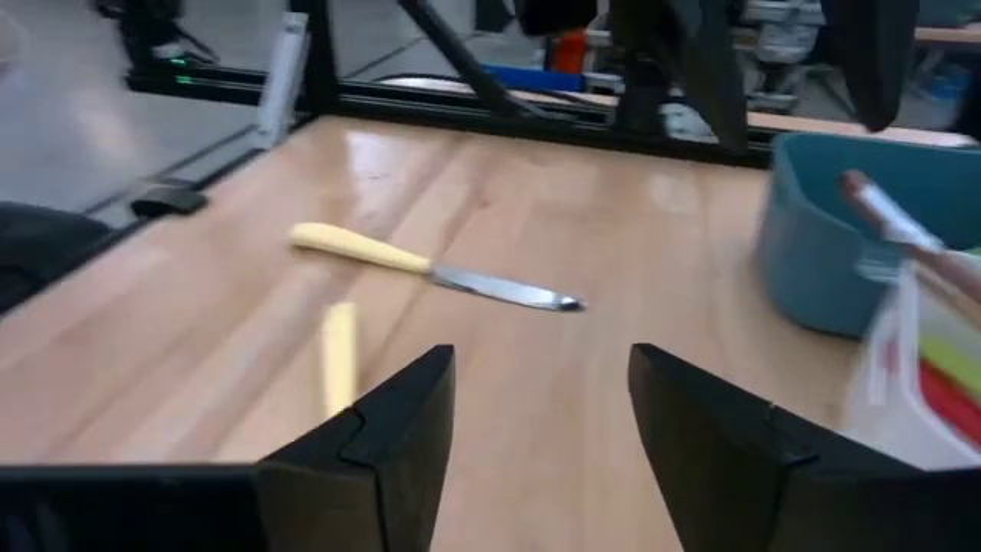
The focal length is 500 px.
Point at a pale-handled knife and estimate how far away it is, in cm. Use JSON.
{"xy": [322, 236], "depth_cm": 35.0}
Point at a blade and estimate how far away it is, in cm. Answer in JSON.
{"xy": [498, 289], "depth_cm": 32.5}
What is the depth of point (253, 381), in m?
0.26
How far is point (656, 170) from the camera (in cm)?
47.9
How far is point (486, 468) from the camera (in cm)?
22.4
